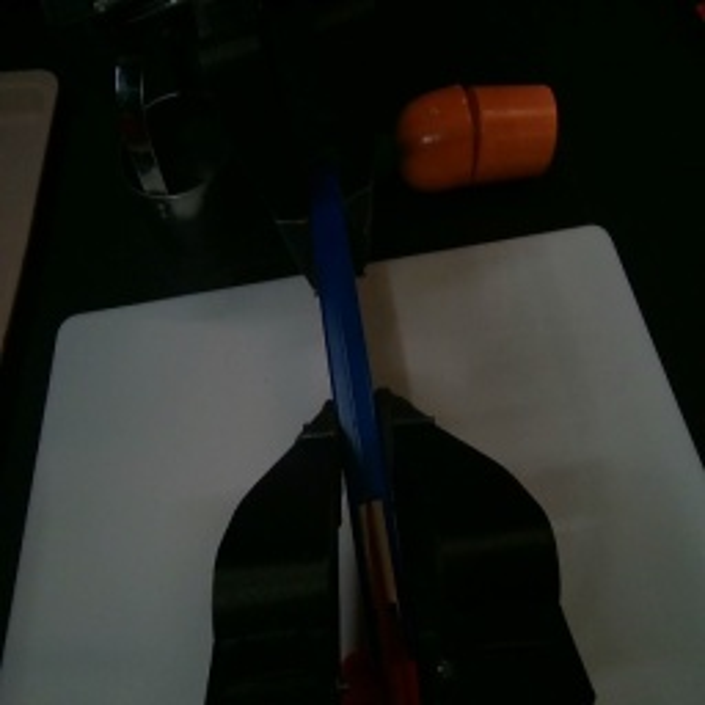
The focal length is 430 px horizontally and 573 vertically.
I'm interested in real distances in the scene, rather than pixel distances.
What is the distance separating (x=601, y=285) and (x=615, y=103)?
3.36 inches

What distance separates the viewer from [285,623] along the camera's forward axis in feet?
0.23

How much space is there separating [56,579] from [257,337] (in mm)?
92

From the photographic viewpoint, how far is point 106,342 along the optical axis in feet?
0.56

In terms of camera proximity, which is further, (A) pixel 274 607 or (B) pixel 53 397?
(B) pixel 53 397

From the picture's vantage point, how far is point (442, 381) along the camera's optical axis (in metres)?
0.16

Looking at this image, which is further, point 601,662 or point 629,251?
point 629,251

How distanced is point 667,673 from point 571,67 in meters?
0.20

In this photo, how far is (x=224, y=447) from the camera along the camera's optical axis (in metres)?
0.16

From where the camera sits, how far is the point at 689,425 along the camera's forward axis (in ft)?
0.51

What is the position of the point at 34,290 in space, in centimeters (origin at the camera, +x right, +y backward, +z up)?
(-13.7, -18.3, 2.1)

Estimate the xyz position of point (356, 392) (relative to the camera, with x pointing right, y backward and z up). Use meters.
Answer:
(0.001, -0.125, -0.008)

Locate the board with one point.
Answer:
[166,417]

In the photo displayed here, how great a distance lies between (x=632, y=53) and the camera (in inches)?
8.74

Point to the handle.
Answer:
[345, 307]

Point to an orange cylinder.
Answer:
(466, 130)

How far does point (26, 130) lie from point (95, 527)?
0.16 meters

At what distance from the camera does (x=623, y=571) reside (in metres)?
0.14

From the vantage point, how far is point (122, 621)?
0.456 feet
